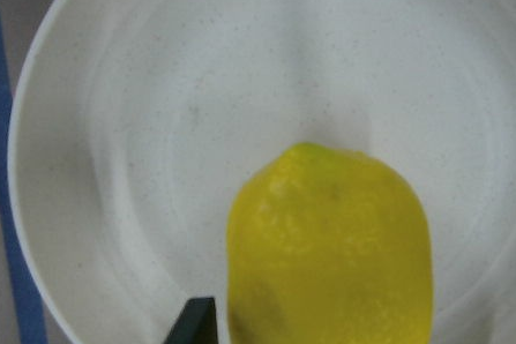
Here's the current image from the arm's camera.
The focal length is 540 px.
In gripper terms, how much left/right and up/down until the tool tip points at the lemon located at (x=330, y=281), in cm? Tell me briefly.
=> Move 1 cm to the left and 2 cm up.
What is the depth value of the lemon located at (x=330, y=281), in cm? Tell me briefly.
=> Its depth is about 13 cm.
